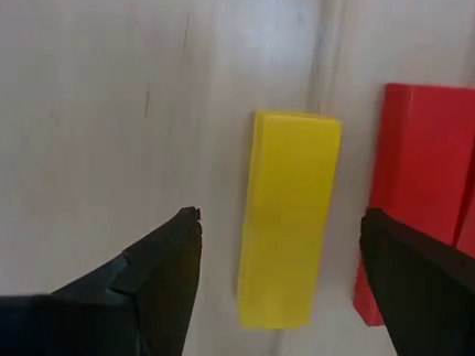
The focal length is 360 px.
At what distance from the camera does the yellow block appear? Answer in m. 0.115 m
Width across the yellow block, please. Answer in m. 0.027 m
